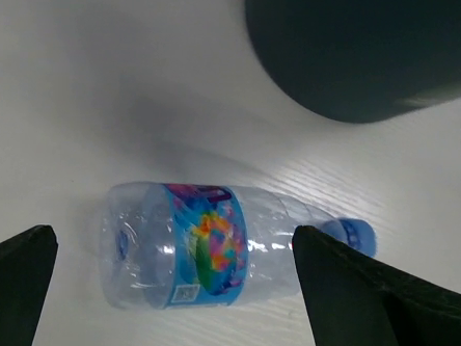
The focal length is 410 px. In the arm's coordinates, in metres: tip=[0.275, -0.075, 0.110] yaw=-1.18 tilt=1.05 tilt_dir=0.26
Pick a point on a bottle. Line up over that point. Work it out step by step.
Bottle: pixel (182, 245)
Where the gripper would land: (144, 239)
Error right in the picture ≈ 0.012 m
Error up in the picture ≈ -0.004 m
Picture right, in the arm's axes = (cos(yaw), sin(yaw)) = (cos(-1.18), sin(-1.18)) = (0.381, -0.925)
Picture up, in the arm's axes = (-sin(yaw), cos(yaw)) = (0.925, 0.381)
Move = error right * picture right + error up * picture up = 0.012 * (0.381, -0.925) + (-0.004) * (0.925, 0.381) = (0.001, -0.013) m
Target = tip + move = (0.275, -0.075) + (0.001, -0.013) = (0.276, -0.088) m
Length of the move = sqrt(0.001^2 + (-0.013)^2) = 0.013 m
Lined up already (within 0.02 m)? 0.013 < 0.02, so yes
